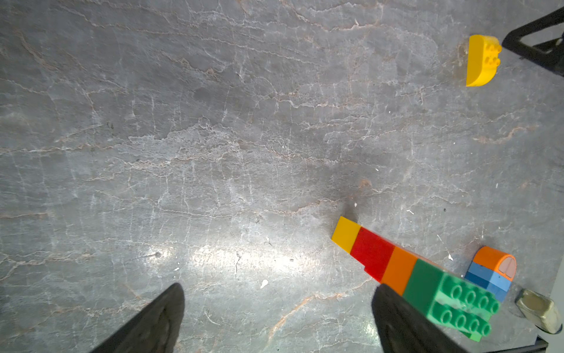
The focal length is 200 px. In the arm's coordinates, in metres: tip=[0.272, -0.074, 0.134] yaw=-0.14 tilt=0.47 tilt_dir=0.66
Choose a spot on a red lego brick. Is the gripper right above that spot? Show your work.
Red lego brick: at (373, 249)
Where the gripper would land: (241, 212)
Error right in the image: about 0.110 m
Error up in the image: about -0.024 m
Image right, in the arm's axes = (cos(yaw), sin(yaw)) = (cos(-0.14), sin(-0.14)) = (0.990, -0.140)
Image up, in the arm's axes = (-sin(yaw), cos(yaw)) = (0.140, 0.990)
Move = error right * image right + error up * image up = 0.110 * (0.990, -0.140) + (-0.024) * (0.140, 0.990) = (0.106, -0.039) m
Goal = tip + move = (0.272, -0.074) + (0.106, -0.039) = (0.378, -0.113) m
Length of the move = sqrt(0.106^2 + (-0.039)^2) = 0.113 m
Lined up (within 0.02 m)? 0.113 >= 0.02, so no
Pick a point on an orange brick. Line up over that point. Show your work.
Orange brick: at (402, 260)
Where the gripper would land: (241, 212)
Error right in the image: about 0.106 m
Error up in the image: about -0.017 m
Image right, in the arm's axes = (cos(yaw), sin(yaw)) = (cos(-0.14), sin(-0.14)) = (0.990, -0.140)
Image up, in the arm's axes = (-sin(yaw), cos(yaw)) = (0.140, 0.990)
Move = error right * image right + error up * image up = 0.106 * (0.990, -0.140) + (-0.017) * (0.140, 0.990) = (0.103, -0.032) m
Goal = tip + move = (0.272, -0.074) + (0.103, -0.032) = (0.375, -0.106) m
Length of the move = sqrt(0.103^2 + (-0.032)^2) = 0.108 m
Lined up to begin with (within 0.02 m)? 0.108 >= 0.02, so no
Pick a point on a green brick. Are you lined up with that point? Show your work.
Green brick: at (459, 305)
Where the gripper would land: (241, 212)
Error right in the image: about 0.117 m
Error up in the image: about -0.031 m
Image right, in the arm's axes = (cos(yaw), sin(yaw)) = (cos(-0.14), sin(-0.14)) = (0.990, -0.140)
Image up, in the arm's axes = (-sin(yaw), cos(yaw)) = (0.140, 0.990)
Move = error right * image right + error up * image up = 0.117 * (0.990, -0.140) + (-0.031) * (0.140, 0.990) = (0.111, -0.047) m
Goal = tip + move = (0.272, -0.074) + (0.111, -0.047) = (0.383, -0.121) m
Length of the move = sqrt(0.111^2 + (-0.047)^2) = 0.121 m
Lined up (within 0.02 m)? 0.121 >= 0.02, so no
